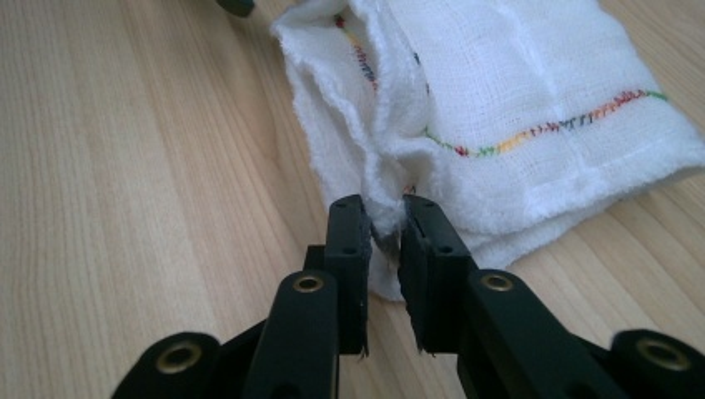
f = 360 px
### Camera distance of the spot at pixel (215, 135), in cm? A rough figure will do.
15 cm

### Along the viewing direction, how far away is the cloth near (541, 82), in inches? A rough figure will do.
5 in

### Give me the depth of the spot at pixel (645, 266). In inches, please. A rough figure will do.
5 in

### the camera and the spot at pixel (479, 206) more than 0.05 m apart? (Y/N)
Y

